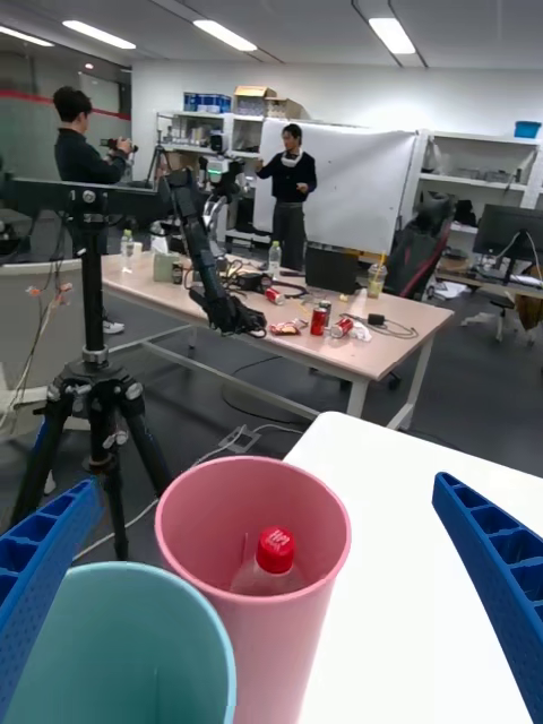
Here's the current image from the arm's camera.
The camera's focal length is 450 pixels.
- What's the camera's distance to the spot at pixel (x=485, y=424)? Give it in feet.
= 9
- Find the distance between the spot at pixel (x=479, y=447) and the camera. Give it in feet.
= 8
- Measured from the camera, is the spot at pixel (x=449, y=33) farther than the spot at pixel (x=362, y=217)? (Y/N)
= N
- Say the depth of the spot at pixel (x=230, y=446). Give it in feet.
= 7
